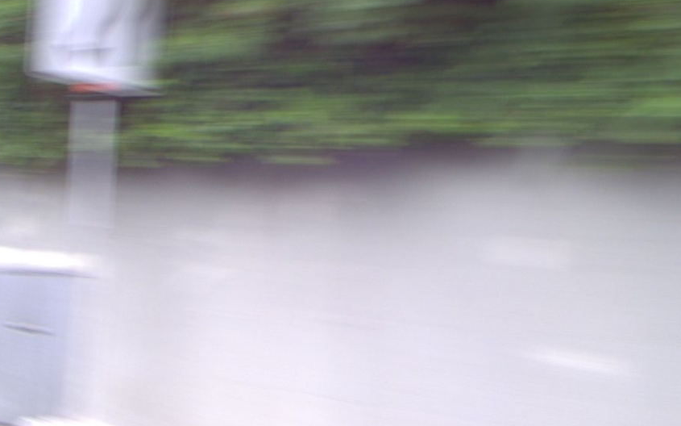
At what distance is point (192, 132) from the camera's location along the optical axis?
15.9ft

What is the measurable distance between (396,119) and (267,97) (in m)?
0.91

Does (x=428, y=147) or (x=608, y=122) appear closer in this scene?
(x=608, y=122)

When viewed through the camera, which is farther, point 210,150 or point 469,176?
point 210,150

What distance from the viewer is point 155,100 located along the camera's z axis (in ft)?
17.2

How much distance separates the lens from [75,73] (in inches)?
194

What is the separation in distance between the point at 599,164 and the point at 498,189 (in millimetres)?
545

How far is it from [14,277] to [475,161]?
405 centimetres

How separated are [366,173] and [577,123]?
4.19 feet

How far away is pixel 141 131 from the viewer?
17.6 feet

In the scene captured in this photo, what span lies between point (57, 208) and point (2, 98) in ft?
3.37

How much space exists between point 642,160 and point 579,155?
0.31 metres

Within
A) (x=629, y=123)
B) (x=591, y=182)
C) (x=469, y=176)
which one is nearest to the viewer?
(x=629, y=123)

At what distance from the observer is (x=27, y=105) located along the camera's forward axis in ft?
19.2

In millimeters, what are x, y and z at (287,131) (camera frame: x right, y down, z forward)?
(-296, -432, 4582)

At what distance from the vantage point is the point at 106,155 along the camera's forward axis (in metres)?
5.79

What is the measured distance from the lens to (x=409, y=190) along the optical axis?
4458 mm

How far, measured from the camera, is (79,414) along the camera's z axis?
16.0ft

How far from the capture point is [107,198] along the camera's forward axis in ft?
19.3

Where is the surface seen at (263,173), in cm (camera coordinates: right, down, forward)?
(-48, -24, 507)

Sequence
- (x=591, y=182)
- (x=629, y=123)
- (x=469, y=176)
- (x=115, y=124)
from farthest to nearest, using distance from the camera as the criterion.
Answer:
(x=115, y=124)
(x=469, y=176)
(x=591, y=182)
(x=629, y=123)

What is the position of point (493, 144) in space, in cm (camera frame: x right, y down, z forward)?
(80, -34, 420)

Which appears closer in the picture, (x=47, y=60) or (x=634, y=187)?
(x=634, y=187)
